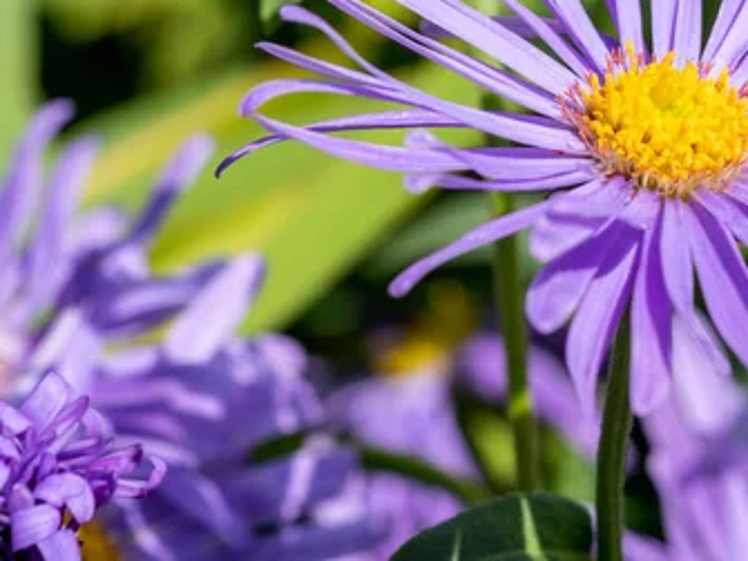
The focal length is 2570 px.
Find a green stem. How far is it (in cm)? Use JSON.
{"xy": [516, 354], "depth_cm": 15.1}
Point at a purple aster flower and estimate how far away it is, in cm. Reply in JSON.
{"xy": [708, 112], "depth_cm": 15.1}
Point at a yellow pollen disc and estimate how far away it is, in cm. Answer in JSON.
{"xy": [668, 126], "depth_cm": 14.8}
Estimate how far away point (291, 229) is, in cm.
20.1
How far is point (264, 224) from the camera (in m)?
0.204
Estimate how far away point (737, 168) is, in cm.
14.9
